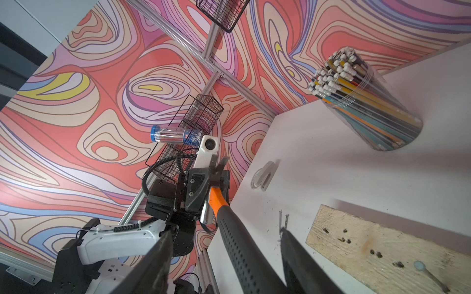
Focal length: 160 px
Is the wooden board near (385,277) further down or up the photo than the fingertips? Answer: down
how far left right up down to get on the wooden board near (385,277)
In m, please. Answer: right 0.196 meters, down 0.139 meters
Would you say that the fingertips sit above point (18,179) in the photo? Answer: no
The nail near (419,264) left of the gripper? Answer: no
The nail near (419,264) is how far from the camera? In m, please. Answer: 0.188 meters
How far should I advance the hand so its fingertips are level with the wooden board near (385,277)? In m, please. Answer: 0.055 meters
